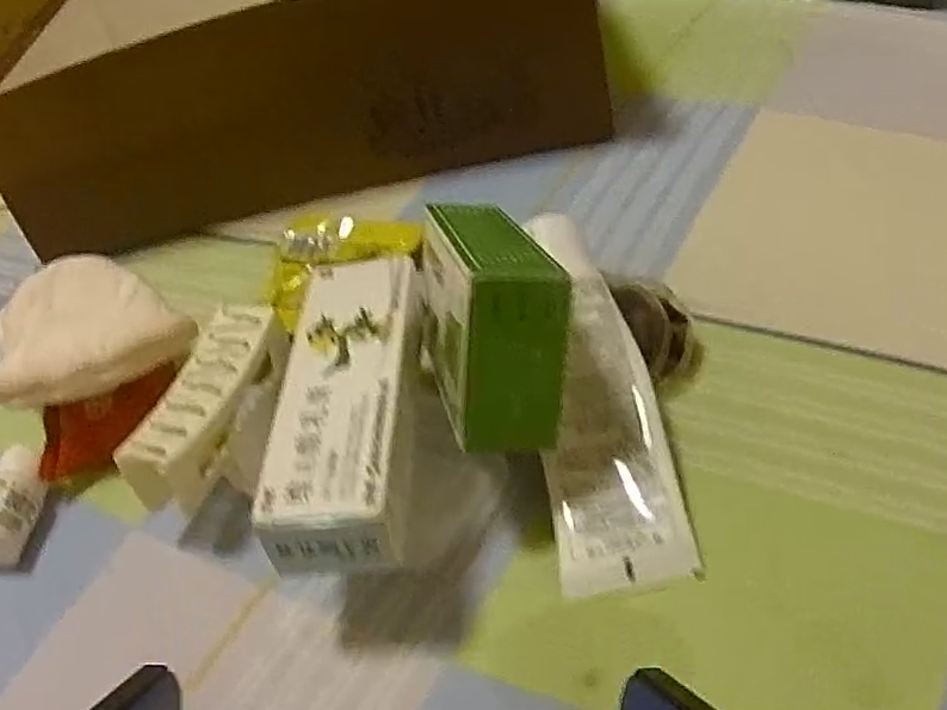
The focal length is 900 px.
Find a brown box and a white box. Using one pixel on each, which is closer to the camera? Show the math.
Brown box: at (398, 28), depth ≈ 39.2 cm
White box: at (332, 497), depth ≈ 24.9 cm
Comparison: 24.9 < 39.2
Closer: white box
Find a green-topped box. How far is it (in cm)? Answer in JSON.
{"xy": [497, 297], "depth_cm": 24.6}
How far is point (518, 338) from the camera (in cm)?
25.2
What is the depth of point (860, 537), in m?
0.263
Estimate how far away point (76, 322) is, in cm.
35.2
